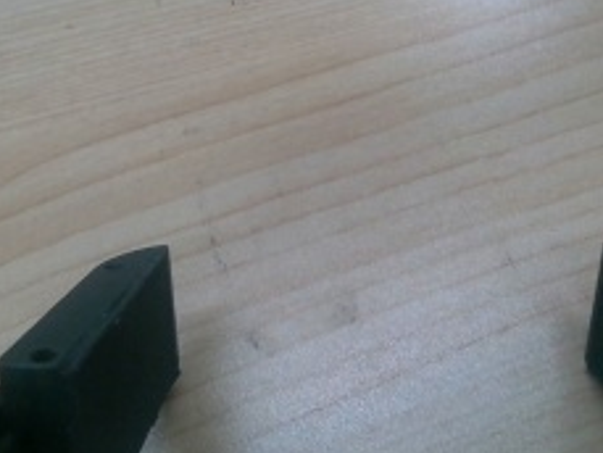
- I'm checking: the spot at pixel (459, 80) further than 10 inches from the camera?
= no
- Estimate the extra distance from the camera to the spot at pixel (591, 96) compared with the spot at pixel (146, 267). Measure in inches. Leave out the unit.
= 2.2
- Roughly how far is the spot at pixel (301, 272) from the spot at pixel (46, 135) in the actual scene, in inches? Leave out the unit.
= 3.0
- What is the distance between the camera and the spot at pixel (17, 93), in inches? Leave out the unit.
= 6.1
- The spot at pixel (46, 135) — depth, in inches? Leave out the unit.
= 5.9
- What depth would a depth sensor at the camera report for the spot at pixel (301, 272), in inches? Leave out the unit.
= 5.0
